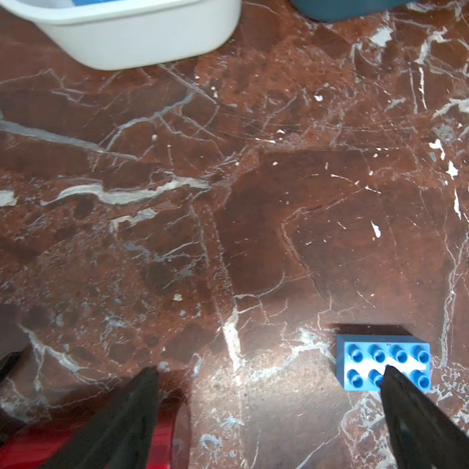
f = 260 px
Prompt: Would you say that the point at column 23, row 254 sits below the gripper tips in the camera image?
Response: no

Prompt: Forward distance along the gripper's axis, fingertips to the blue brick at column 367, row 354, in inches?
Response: 2.8

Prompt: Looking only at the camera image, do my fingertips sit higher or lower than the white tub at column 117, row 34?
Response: lower

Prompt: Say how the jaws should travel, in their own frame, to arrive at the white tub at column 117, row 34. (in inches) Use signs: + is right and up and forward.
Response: (-3.7, 4.7, 5.5)

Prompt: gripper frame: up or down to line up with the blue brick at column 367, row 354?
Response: down

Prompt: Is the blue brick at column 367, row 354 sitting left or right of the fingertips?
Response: right

